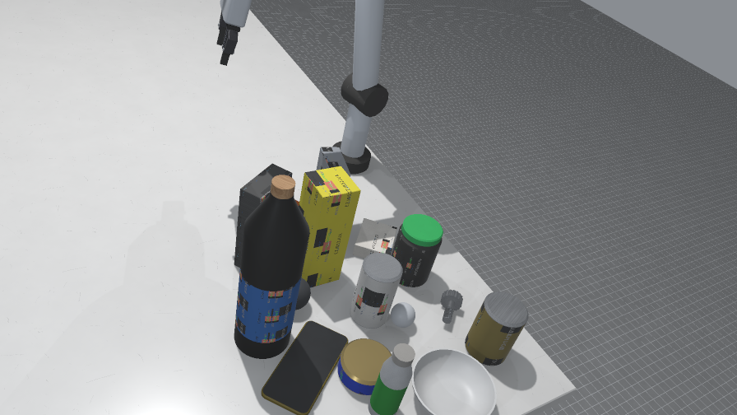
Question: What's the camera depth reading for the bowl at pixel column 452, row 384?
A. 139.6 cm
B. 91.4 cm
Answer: B

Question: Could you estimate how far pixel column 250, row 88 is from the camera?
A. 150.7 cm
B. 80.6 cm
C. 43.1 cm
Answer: A

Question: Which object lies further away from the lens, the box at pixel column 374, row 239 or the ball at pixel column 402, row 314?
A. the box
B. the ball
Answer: A

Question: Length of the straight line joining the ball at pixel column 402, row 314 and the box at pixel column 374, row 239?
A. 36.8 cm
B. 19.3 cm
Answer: B

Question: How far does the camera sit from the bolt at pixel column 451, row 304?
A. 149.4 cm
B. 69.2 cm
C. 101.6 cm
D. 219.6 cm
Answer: C

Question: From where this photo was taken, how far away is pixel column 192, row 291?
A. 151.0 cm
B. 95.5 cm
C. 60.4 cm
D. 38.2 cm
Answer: B

